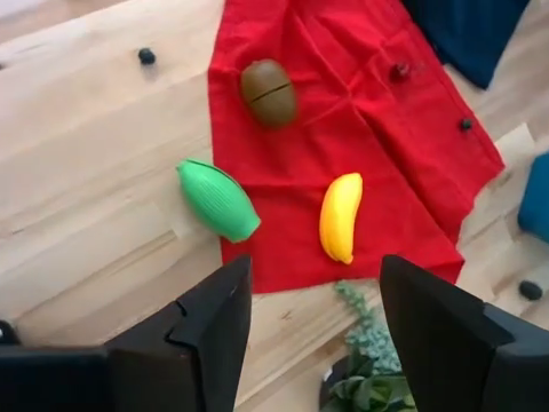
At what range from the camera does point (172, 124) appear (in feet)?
1.204

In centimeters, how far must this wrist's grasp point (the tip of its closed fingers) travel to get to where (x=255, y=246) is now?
27.8

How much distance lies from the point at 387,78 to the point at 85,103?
320mm

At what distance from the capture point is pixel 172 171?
36.6 centimetres

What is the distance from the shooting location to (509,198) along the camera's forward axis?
0.484m

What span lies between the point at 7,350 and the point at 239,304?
0.053m

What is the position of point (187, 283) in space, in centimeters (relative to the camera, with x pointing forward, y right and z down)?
(36.6, -8.5, 7.6)

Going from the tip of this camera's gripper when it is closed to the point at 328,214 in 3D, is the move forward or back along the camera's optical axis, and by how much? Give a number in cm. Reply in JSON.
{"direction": "forward", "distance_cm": 27.1}

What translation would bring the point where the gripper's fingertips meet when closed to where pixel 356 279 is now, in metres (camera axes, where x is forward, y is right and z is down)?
(0.306, 0.078, 0.063)

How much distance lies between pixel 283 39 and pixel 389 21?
5.75 inches

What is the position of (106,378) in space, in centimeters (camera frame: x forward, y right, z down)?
(3.6, -1.6, 1.6)

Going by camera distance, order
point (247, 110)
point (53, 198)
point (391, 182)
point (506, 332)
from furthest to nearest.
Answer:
point (391, 182) → point (247, 110) → point (53, 198) → point (506, 332)

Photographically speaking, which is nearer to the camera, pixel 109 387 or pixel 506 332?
pixel 109 387

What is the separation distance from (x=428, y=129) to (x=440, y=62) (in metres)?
0.091

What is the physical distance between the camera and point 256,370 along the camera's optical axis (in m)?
0.383

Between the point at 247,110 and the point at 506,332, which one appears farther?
the point at 247,110

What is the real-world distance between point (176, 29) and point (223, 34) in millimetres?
46

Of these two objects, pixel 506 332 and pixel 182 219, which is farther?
pixel 182 219

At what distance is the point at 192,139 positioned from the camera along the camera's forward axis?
1.220ft

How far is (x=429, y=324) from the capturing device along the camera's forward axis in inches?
3.02

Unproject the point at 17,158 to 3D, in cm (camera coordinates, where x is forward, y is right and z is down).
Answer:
(33.0, -22.4, -4.1)

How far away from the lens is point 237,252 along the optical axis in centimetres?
37.9

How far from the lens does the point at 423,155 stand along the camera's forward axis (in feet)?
1.399

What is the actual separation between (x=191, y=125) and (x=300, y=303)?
217 mm

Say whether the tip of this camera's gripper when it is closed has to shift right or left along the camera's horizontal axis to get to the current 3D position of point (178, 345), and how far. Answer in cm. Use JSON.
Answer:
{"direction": "left", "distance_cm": 2.9}

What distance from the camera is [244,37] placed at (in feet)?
1.223

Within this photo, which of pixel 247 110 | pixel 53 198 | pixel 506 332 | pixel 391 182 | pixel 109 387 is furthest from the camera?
pixel 391 182
